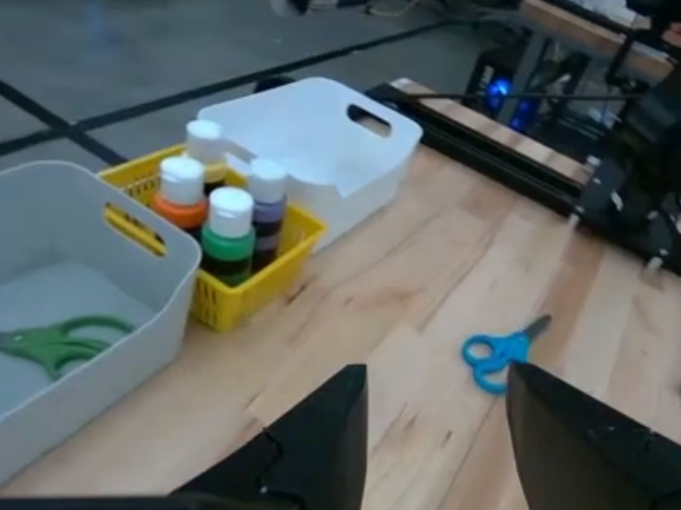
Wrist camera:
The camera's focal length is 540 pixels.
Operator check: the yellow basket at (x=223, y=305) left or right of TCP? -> Left.
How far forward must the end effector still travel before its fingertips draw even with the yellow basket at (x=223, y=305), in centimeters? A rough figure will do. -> Approx. 24 centimeters.
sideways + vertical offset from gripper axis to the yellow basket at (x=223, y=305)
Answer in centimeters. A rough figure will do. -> Left 13 centimeters, then down 7 centimeters.
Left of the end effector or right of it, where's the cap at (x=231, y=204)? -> Left.
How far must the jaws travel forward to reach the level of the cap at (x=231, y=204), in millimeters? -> Approx. 239 millimeters.
